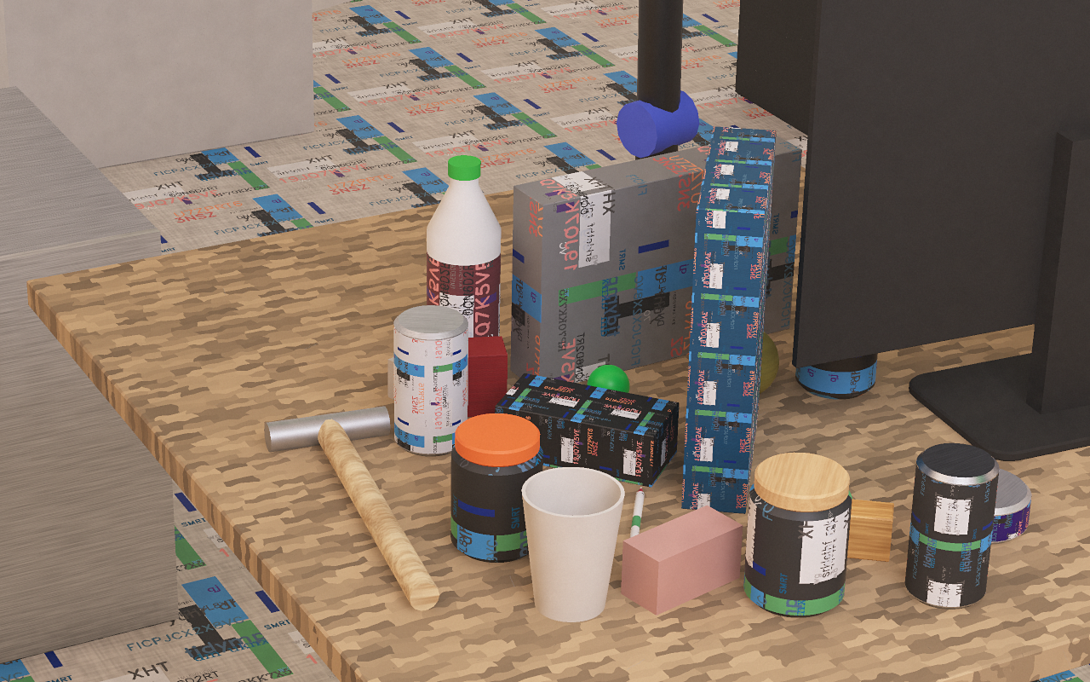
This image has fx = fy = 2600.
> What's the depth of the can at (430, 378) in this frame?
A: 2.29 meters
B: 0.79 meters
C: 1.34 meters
A
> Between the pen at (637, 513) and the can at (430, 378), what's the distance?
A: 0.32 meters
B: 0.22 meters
B
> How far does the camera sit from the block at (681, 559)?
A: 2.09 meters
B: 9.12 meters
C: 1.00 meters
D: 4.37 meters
A
